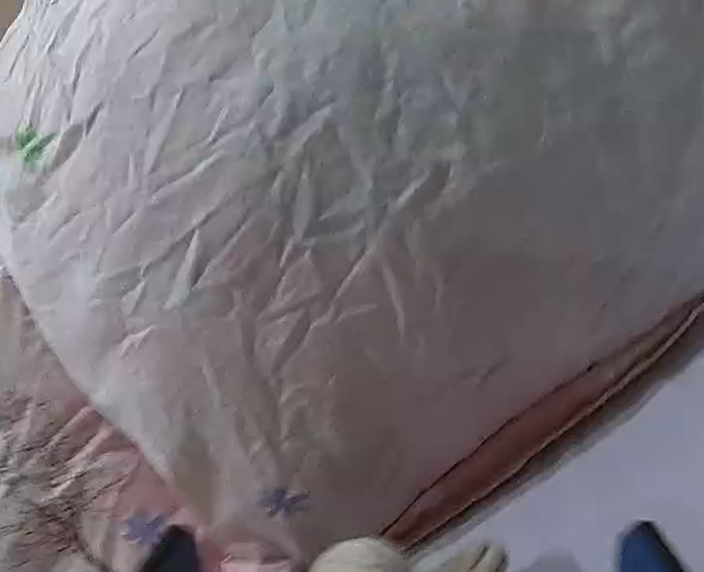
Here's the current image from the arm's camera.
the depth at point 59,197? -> 23.6 cm
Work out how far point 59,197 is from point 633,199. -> 22.1 cm
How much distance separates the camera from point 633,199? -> 18.5 cm
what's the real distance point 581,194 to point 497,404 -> 8.7 cm
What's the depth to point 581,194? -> 18.5 cm
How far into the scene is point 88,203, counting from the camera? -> 22.7 cm
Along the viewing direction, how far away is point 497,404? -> 22.4 cm
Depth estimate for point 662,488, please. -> 17.9 cm
